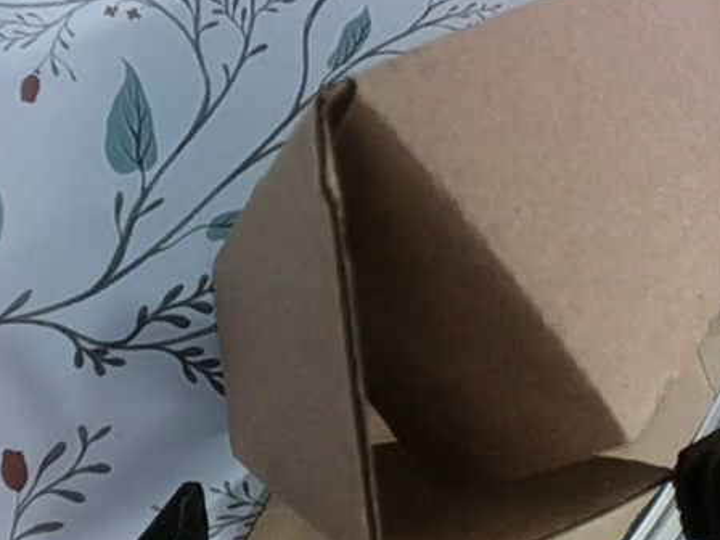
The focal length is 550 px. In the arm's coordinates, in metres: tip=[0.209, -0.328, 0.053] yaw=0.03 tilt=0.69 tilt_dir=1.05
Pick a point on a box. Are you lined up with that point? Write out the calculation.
Box: pixel (492, 245)
Where the gripper would land, going straight down: (254, 458)
Gap right in the picture ≈ -0.002 m
Gap up in the picture ≈ 0.045 m
Picture right, in the arm's axes = (cos(yaw), sin(yaw)) = (cos(0.03), sin(0.03)) = (1.000, 0.030)
Picture up, in the arm's axes = (-sin(yaw), cos(yaw)) = (-0.030, 1.000)
Move = gap right × picture right + gap up × picture up = -0.002 × (1.000, 0.030) + 0.045 × (-0.030, 1.000) = (-0.003, 0.045) m
Target = tip + move = (0.209, -0.328) + (-0.003, 0.045) = (0.206, -0.283) m
Length of the move = √((-0.003)² + 0.045²) = 0.045 m
Lined up (within 0.02 m)? 0.045 ≥ 0.02, so no
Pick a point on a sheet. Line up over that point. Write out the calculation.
Sheet: pixel (68, 47)
Where the gripper would land, going straight down: (254, 458)
Gap right in the picture ≈ -0.052 m
Gap up in the picture ≈ 0.108 m
Picture right, in the arm's axes = (cos(yaw), sin(yaw)) = (cos(0.03), sin(0.03)) = (1.000, 0.030)
Picture up, in the arm's axes = (-sin(yaw), cos(yaw)) = (-0.030, 1.000)
Move = gap right × picture right + gap up × picture up = -0.052 × (1.000, 0.030) + 0.108 × (-0.030, 1.000) = (-0.055, 0.106) m
Target = tip + move = (0.209, -0.328) + (-0.055, 0.106) = (0.154, -0.222) m
Length of the move = √((-0.055)² + 0.106²) = 0.119 m
Already lined up (within 0.02 m)? 0.119 ≥ 0.02, so no
